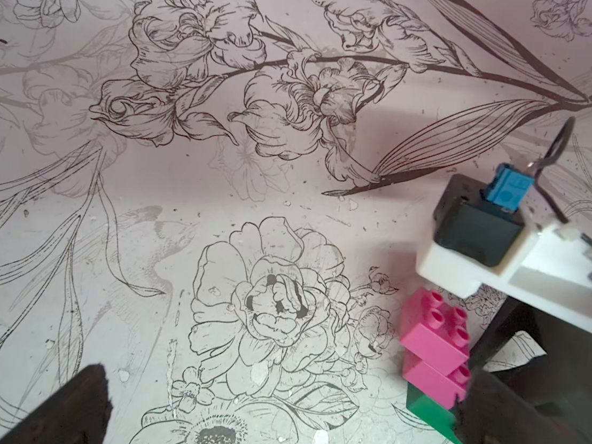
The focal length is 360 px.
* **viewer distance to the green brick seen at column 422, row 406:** 8.5 inches
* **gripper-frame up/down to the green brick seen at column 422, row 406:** 4.7 inches down
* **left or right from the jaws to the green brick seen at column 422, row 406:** right
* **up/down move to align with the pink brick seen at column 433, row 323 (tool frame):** 2.6 inches down
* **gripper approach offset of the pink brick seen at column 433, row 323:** 3.2 inches
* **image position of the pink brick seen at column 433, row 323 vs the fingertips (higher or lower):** higher
